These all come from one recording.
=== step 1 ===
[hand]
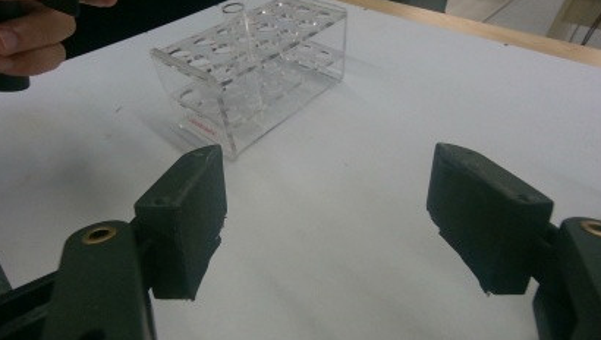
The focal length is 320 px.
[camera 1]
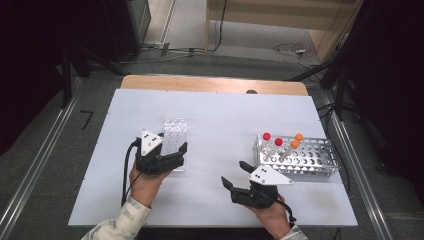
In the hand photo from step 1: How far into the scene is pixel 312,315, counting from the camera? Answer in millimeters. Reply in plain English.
Pixel 312,315 has a depth from the camera of 173 mm.

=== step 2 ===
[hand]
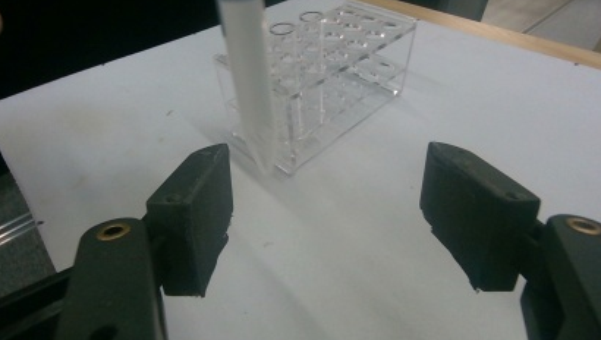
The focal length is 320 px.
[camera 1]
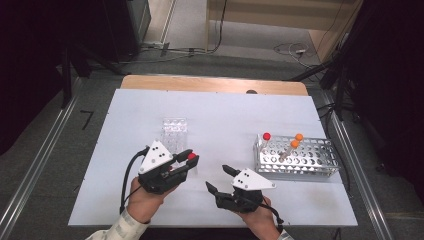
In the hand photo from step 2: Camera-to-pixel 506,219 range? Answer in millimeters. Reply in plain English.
Pixel 506,219 lies at roughly 69 mm from the camera.

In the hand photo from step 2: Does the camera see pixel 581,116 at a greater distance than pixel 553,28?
No.

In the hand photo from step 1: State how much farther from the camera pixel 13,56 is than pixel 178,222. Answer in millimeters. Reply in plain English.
Measured from the camera, pixel 13,56 sits behind pixel 178,222 by 133 mm.

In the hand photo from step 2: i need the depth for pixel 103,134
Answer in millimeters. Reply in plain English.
Pixel 103,134 lies at roughly 294 mm from the camera.

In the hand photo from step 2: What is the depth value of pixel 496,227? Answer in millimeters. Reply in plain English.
Measured from the camera, pixel 496,227 is 71 mm away.

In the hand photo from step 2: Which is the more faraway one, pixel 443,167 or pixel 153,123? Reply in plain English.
Measured from the camera, the farther of pixel 443,167 and pixel 153,123 is pixel 153,123.

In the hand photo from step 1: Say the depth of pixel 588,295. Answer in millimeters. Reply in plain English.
Pixel 588,295 appears at a camera distance of 53 mm.

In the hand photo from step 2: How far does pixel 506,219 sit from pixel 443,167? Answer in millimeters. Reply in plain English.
Measured in 3D, the distance from pixel 443,167 to pixel 506,219 is 22 mm.

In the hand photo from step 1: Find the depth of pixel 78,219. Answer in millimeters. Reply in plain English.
The distance between the lens and pixel 78,219 is 228 mm.

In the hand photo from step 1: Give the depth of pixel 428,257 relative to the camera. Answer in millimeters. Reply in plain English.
Pixel 428,257 has a depth from the camera of 194 mm.

